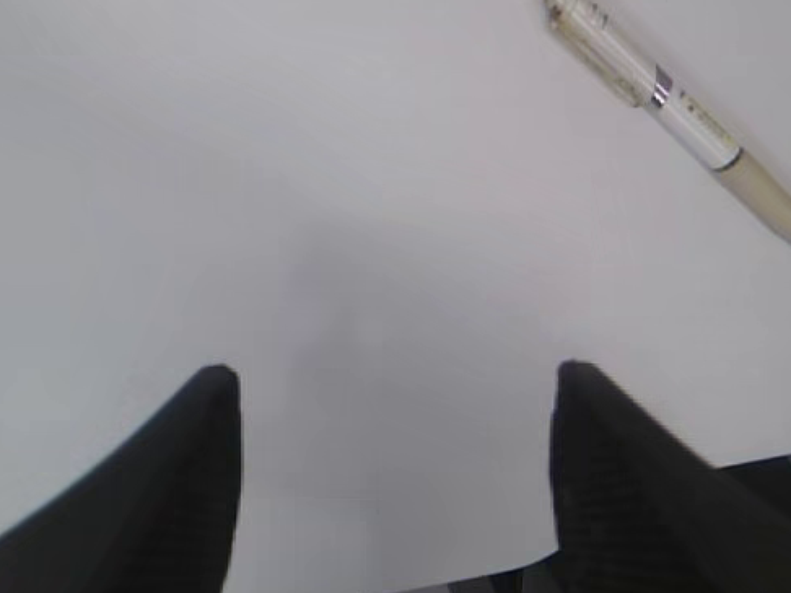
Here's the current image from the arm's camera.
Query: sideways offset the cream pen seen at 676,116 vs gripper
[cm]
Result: 9.5 cm to the right
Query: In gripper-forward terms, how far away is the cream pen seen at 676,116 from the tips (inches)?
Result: about 6.5 in
